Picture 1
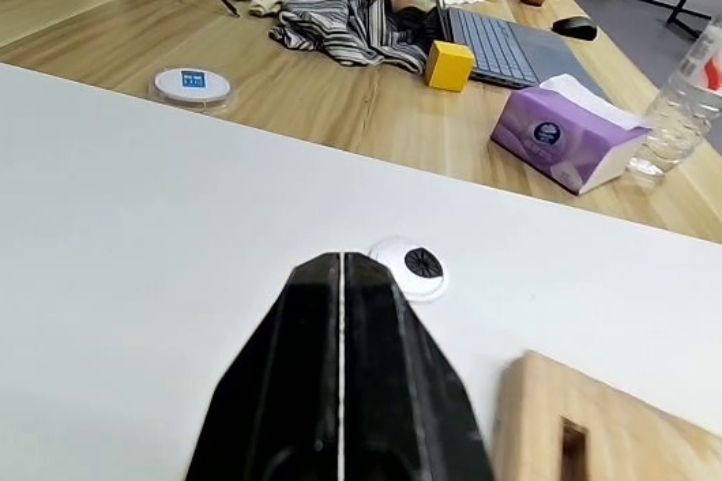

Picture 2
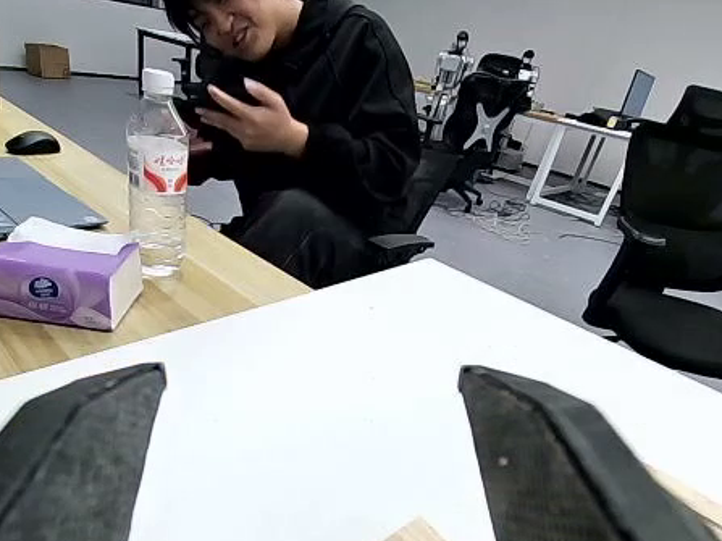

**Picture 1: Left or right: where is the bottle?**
right

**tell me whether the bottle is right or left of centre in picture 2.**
left

